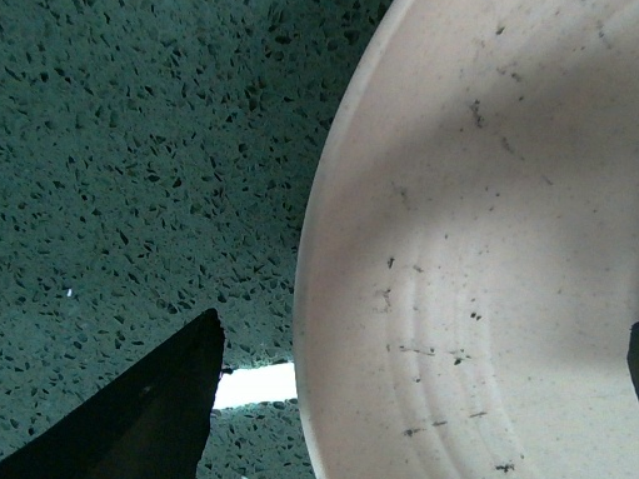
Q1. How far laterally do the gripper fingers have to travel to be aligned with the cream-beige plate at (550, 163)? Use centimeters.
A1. I'd say 2.7cm to the right.

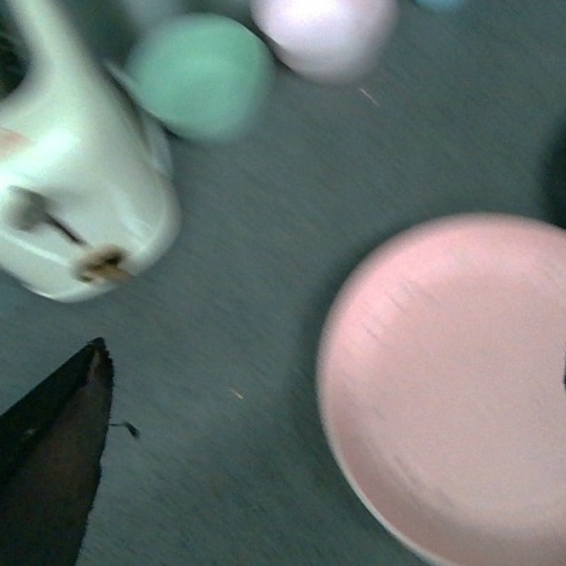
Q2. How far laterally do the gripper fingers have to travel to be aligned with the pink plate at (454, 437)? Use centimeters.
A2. I'd say 10.3cm to the right.

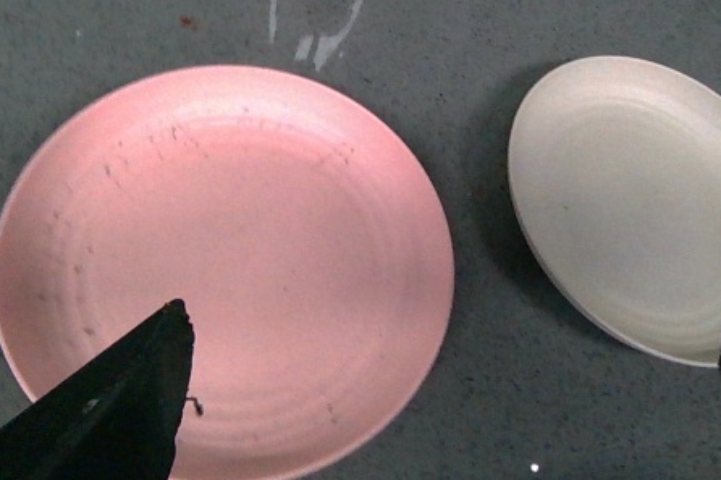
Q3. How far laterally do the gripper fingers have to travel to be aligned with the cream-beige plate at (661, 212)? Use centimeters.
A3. I'd say 16.7cm to the right.

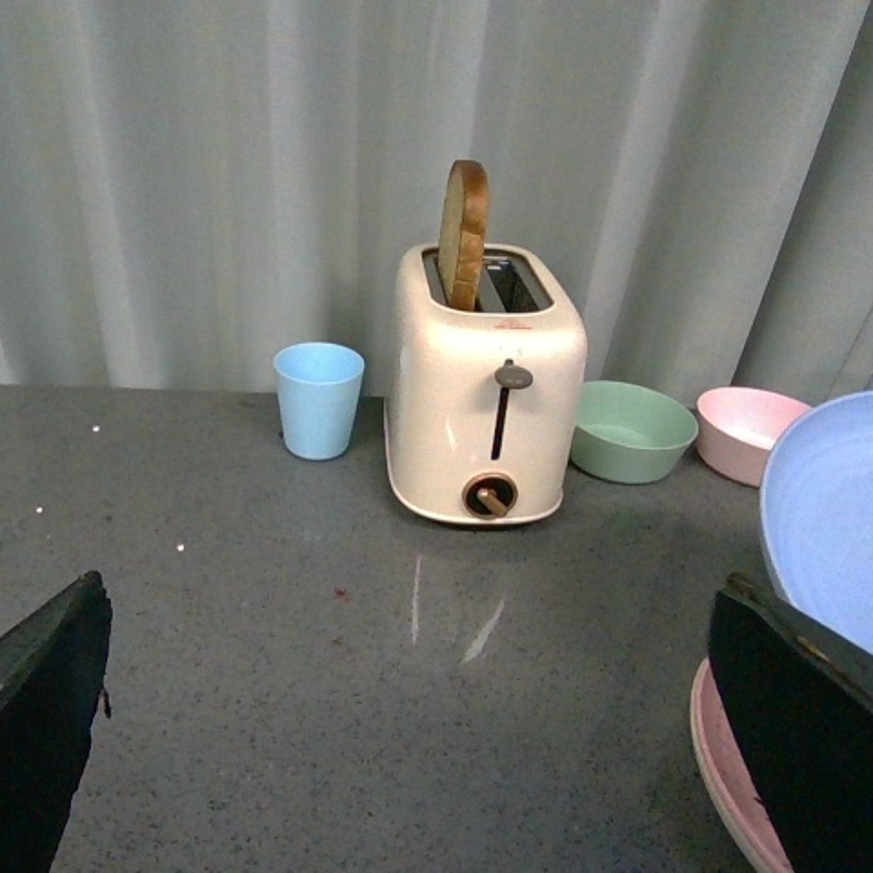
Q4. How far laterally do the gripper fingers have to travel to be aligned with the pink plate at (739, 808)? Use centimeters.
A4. I'd say 18.5cm to the right.

